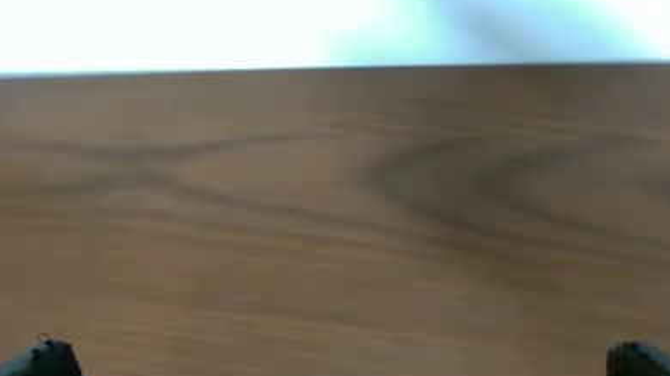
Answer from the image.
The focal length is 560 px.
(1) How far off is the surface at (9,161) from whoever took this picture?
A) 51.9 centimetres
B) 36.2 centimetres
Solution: A) 51.9 centimetres
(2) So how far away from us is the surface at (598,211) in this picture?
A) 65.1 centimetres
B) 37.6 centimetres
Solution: B) 37.6 centimetres
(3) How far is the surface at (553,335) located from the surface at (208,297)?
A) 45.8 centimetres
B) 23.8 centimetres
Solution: B) 23.8 centimetres
